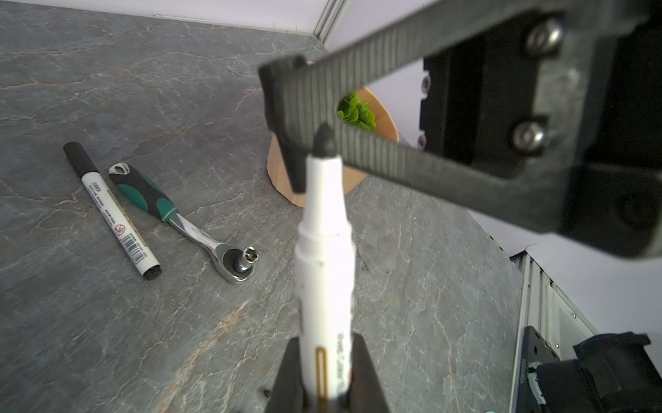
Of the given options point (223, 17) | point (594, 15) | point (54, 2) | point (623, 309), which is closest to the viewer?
point (594, 15)

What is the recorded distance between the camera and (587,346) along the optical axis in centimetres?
34.2

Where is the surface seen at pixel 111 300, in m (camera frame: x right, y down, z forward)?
(-0.166, 0.067, 0.197)

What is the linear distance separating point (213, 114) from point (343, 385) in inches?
14.31

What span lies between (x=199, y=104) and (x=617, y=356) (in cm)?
56.4

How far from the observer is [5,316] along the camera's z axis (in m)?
0.17

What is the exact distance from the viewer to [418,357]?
1.069 feet

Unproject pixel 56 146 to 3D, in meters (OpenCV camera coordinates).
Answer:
(-0.247, -0.051, 0.229)

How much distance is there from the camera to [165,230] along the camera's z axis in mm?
244

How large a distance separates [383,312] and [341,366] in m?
0.29

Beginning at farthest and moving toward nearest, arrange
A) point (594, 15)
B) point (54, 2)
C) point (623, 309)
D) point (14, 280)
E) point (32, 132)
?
point (623, 309)
point (54, 2)
point (32, 132)
point (14, 280)
point (594, 15)

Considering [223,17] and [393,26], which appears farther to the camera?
[223,17]

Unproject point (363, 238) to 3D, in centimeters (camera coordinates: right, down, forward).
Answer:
(4.4, 4.2, 38.1)

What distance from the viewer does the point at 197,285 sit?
0.773ft

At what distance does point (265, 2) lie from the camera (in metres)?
0.54

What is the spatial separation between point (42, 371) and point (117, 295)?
53mm

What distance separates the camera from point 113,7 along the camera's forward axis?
35.9 centimetres

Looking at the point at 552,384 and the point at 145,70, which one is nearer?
the point at 145,70

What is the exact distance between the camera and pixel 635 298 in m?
0.59

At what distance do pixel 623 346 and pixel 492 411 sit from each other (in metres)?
0.16

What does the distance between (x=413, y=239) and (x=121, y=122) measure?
41.4cm

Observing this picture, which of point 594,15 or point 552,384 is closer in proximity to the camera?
point 594,15

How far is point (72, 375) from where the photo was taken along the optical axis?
0.552 ft
